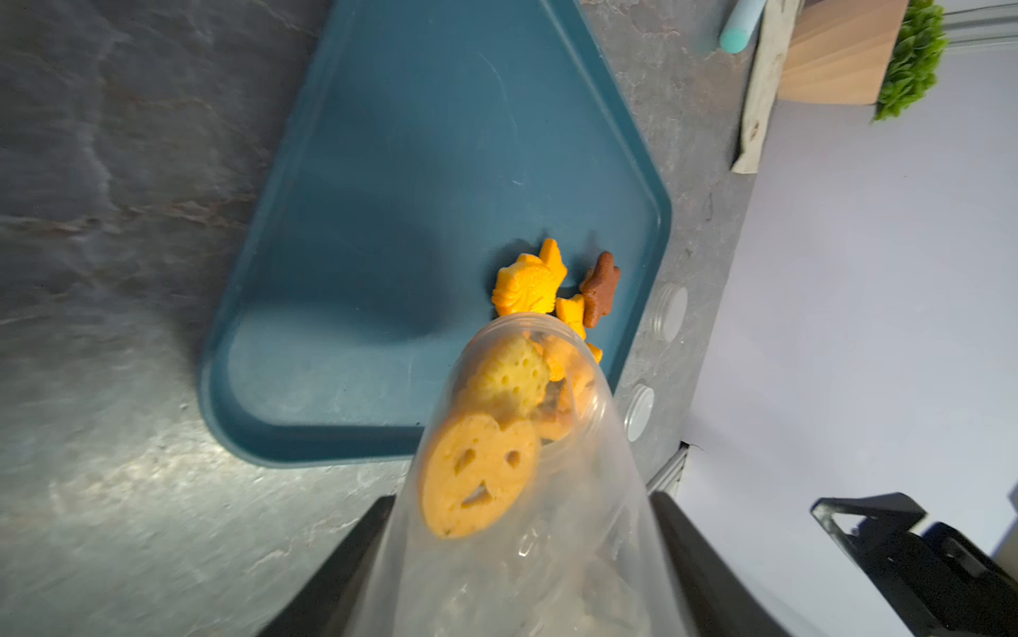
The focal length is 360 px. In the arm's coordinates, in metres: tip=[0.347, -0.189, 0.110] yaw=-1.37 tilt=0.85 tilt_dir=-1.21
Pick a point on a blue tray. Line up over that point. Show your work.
Blue tray: pixel (441, 165)
Going straight down, the gripper lands at: (357, 392)
Error right in the picture ≈ 0.047 m
Error up in the picture ≈ 0.083 m
Picture right, in the arm's axes = (cos(yaw), sin(yaw)) = (cos(-1.37), sin(-1.37)) = (0.199, -0.980)
Picture up, in the arm's axes = (-sin(yaw), cos(yaw)) = (0.980, 0.199)
Move = error right × picture right + error up × picture up = 0.047 × (0.199, -0.980) + 0.083 × (0.980, 0.199) = (0.091, -0.030) m
New position = tip + move = (0.347, -0.189) + (0.091, -0.030) = (0.438, -0.219) m
Length of the move = √(0.091² + (-0.030)²) = 0.096 m
Already lined up (within 0.02 m)? 0.096 ≥ 0.02, so no
